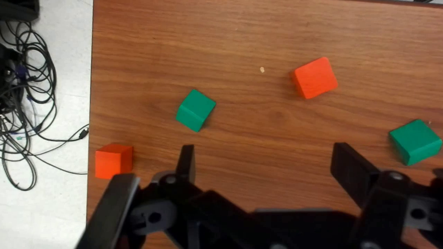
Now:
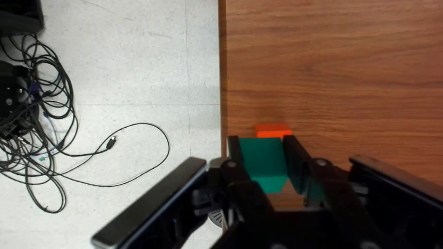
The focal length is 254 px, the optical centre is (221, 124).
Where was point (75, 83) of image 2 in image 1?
[60, 73]
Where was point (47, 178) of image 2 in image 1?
[22, 157]
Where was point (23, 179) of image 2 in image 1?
[0, 154]
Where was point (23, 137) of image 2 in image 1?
[5, 115]
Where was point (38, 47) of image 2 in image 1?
[31, 34]
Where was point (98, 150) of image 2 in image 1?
[71, 138]
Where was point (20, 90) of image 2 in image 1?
[8, 71]
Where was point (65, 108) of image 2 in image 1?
[47, 94]
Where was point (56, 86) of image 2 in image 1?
[41, 73]
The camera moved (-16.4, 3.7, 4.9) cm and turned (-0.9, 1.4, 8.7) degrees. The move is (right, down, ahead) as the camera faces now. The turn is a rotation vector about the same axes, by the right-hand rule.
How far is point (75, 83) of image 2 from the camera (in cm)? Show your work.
In image 1: (60, 73)
Lens distortion: small
Corrected for the turn = (60, 73) rotated by (0.9, -1.4, -8.7) degrees = (44, 94)
Parallax in x = 44 - 75 = -31 px
Pixels from centre = 44 - 221 = -177 px
Depth = (focal length * move right - pixels from centre * move ahead) / parallax = (254 * (-16.4) - (-177) * 4.9) / (-31) = (-4165.6 - (-867.3)) / (-31) = -3298.3 / (-31) = 106.4 cm
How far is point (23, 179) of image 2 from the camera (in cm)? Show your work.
In image 1: (0, 154)
Lens distortion: small
Corrected for the turn = (0, 154) rotated by (0.9, -1.4, -8.7) degrees = (-3, 185)
Parallax in x = -3 - 23 = -26 px
Pixels from centre = -3 - 221 = -224 px
Depth = (focal length * move right - pixels from centre * move ahead) / parallax = (254 * (-16.4) - (-224) * 4.9) / (-26) = (-4165.6 - (-1097.6)) / (-26) = -3068 / (-26) = 118.0 cm
